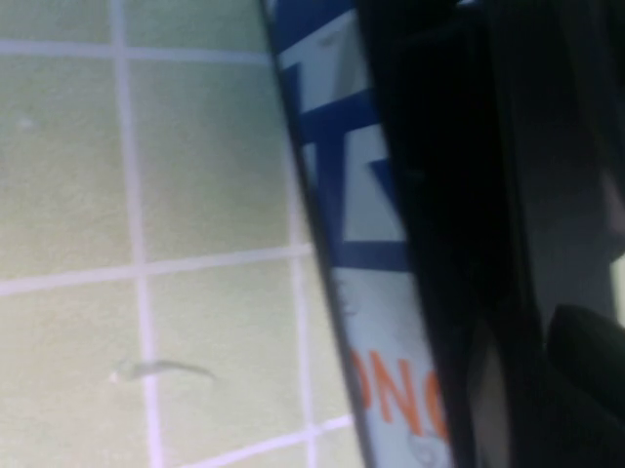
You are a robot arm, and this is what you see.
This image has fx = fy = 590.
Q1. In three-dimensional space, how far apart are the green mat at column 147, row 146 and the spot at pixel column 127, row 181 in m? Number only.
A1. 0.009

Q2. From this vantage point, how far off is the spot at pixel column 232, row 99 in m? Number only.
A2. 0.144

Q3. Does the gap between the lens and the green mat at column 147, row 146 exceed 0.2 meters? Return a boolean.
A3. false

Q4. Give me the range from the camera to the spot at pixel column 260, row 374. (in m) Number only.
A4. 0.152

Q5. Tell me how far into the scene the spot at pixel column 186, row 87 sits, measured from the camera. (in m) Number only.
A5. 0.139

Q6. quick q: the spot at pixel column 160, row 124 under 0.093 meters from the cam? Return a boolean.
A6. false

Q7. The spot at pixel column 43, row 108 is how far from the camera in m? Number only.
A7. 0.125

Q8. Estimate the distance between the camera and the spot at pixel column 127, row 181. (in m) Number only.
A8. 0.133

